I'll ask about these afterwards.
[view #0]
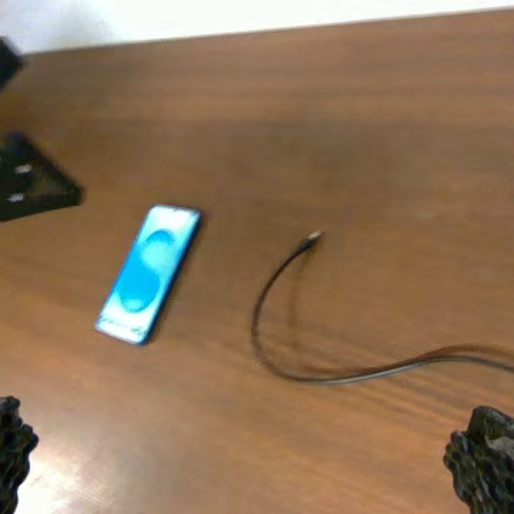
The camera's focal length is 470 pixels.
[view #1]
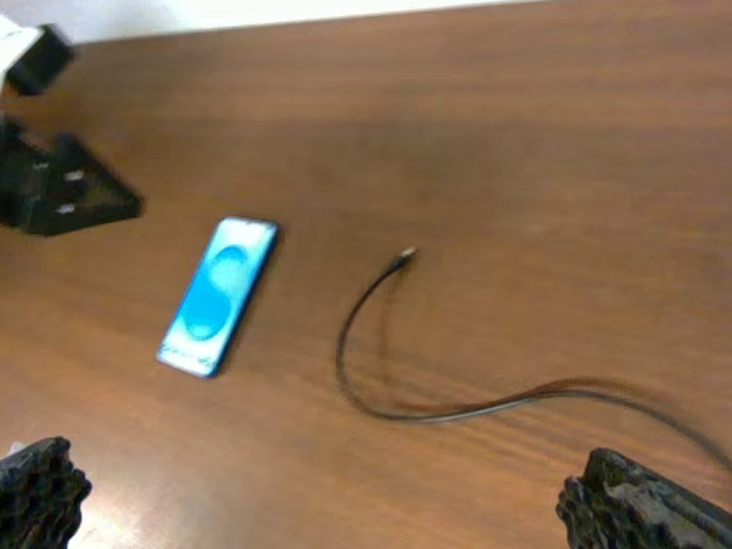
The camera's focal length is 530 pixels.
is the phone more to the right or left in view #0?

left

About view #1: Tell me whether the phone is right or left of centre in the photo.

left

